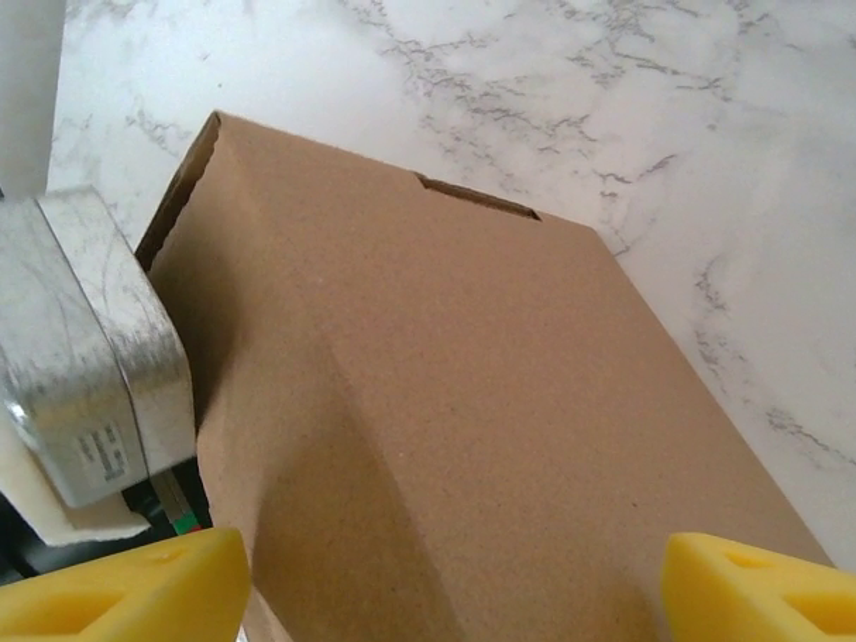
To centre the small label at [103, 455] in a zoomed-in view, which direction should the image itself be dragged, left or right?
Right.

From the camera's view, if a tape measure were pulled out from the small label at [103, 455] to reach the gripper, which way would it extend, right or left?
Right.

